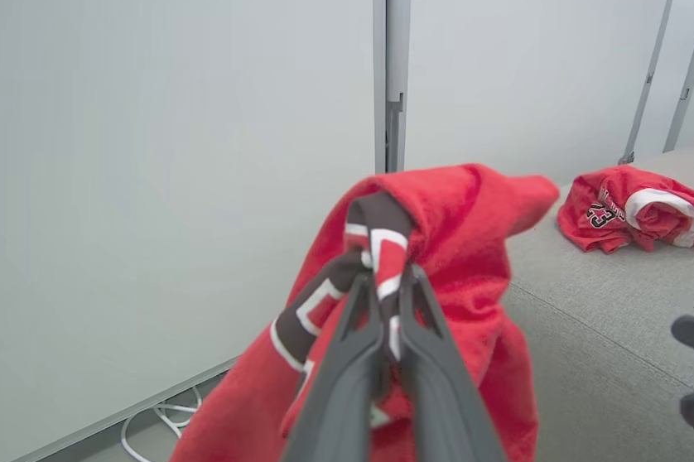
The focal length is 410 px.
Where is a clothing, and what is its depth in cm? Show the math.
Location: (628, 204)
Opposite edges: (633, 167), (638, 243)
Size in pixels = √((638 − 633)² + (243 − 167)²) = 76 px
Physical size ≈ 9.4 cm
Distance = focal length × physical size ÷ size in pixels = 410 × 9.4 ÷ 76 = 50.7 cm
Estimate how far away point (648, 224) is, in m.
0.473
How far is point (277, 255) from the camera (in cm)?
70.8
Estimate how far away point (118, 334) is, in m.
0.584
